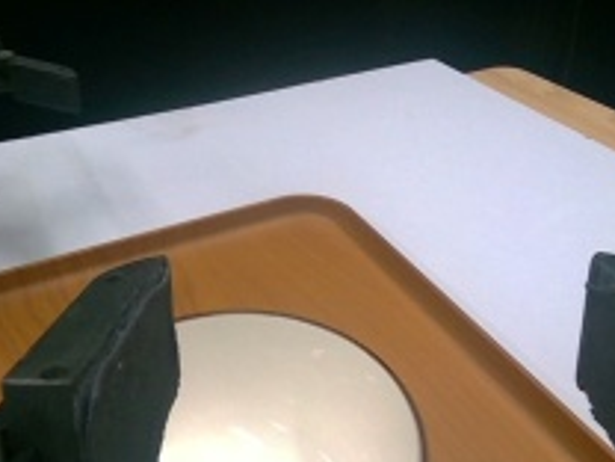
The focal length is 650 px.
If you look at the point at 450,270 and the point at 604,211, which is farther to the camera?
the point at 604,211

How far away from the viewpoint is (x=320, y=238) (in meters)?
0.376

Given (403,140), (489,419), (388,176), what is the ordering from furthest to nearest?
(403,140) > (388,176) > (489,419)

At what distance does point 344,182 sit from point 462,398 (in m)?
0.200

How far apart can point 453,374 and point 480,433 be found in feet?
0.108

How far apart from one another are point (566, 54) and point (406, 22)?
0.456 metres

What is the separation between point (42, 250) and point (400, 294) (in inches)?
8.19

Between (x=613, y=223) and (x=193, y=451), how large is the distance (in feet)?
1.004

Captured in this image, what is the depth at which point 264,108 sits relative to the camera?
0.544 metres

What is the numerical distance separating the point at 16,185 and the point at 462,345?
317mm

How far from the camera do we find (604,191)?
422 mm

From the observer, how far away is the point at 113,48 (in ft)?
3.289

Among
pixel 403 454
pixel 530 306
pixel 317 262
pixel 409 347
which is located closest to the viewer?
pixel 403 454

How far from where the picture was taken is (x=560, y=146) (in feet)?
1.567

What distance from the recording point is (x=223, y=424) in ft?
0.656

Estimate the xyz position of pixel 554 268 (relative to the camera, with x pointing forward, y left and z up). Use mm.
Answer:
(353, -137, -21)

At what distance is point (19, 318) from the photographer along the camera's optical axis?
1.052ft

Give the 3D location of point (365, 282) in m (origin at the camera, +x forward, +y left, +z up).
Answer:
(0.339, -0.031, -0.028)

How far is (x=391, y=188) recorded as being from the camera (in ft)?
1.406

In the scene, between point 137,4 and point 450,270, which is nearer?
point 450,270

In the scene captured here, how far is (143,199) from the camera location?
421 mm

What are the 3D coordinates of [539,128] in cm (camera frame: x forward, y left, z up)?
(50.4, -18.3, 8.0)
